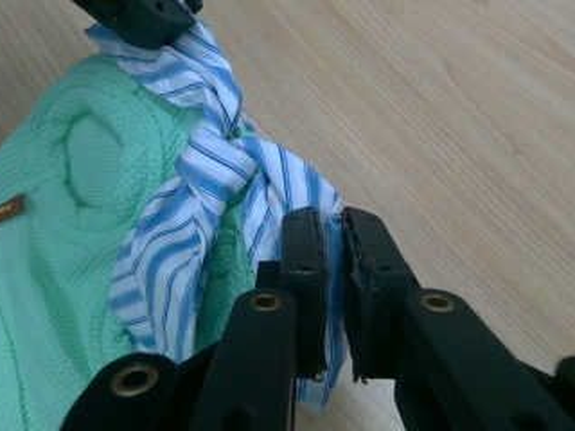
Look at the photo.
Question: If you stretched a string from the green knit located at 33,297 straight to the knot located at 225,148, how long would it be? Measure in cm.
Answer: 10.4 centimetres.

Question: which of the knot located at 225,148 and the point at 283,24 does the camera see from farther away
Answer: The point at 283,24.

Question: What's the z-distance of the green knit located at 33,297 from the camera? Measure in cm.
Answer: 14.5 centimetres.

Question: Q: distance between the point at 487,257 and the point at 464,123? Measure in cm.
Answer: 6.6 centimetres.

Question: Tell me if the point at 349,20 is farther away than the point at 191,31.
Answer: Yes.

Question: Let me know the depth of the point at 556,81. Measure in cm.
Answer: 19.0 centimetres.

